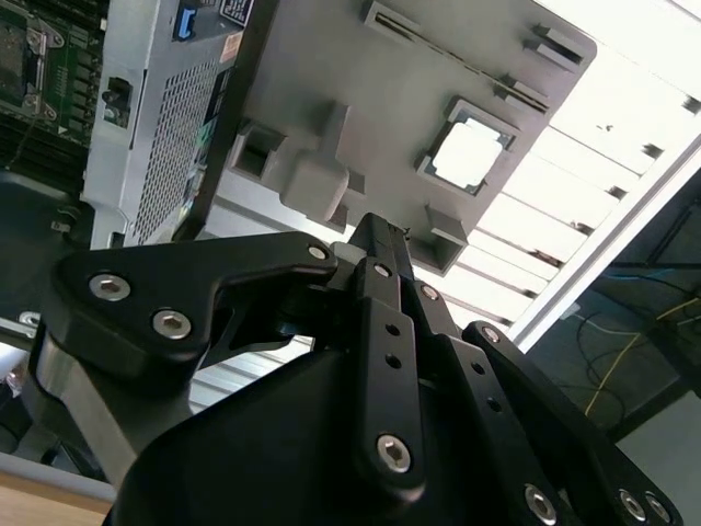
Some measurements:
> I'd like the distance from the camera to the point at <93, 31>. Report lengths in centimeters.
about 29.7cm
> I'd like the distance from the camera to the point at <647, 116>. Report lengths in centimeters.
about 33.3cm
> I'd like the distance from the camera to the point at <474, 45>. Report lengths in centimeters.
about 30.6cm
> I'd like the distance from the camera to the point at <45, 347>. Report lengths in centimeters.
about 7.4cm
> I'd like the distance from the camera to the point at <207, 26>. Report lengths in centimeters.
about 22.8cm
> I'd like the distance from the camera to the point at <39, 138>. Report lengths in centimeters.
about 33.8cm
